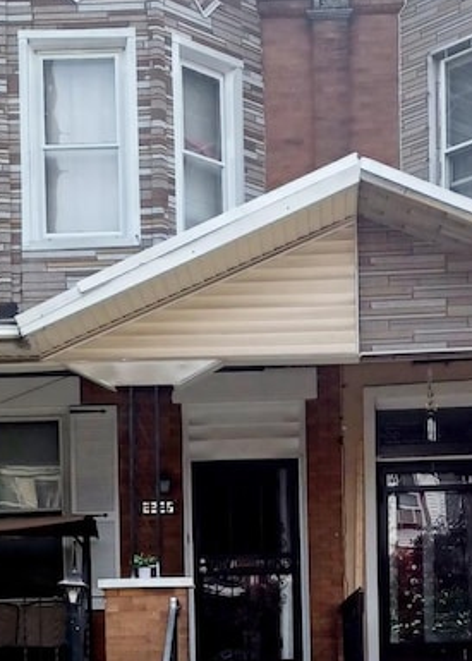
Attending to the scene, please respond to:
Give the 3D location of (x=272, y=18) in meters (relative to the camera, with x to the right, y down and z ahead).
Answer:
(0.35, -3.04, 13.33)

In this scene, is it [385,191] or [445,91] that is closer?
[385,191]

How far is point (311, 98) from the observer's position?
1318 cm

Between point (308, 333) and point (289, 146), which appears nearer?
point (308, 333)

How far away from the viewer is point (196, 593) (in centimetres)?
1187

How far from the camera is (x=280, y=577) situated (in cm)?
1191

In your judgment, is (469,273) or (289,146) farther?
(289,146)

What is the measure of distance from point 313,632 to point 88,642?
2.03 metres

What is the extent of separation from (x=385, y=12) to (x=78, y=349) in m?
5.22

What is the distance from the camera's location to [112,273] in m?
9.96

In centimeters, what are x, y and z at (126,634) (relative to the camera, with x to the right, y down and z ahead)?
(-85, 233, 987)

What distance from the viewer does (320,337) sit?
1026cm

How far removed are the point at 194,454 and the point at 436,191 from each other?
350cm

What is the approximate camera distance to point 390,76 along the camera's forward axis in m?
13.2

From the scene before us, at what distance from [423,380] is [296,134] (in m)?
2.83

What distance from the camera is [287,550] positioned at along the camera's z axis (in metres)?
12.0

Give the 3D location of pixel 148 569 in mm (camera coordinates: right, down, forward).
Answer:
(-702, 1908, 10348)

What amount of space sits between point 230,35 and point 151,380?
14.1ft

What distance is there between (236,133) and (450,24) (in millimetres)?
2280

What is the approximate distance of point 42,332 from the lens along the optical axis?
9990mm

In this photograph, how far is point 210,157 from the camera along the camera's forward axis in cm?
1292
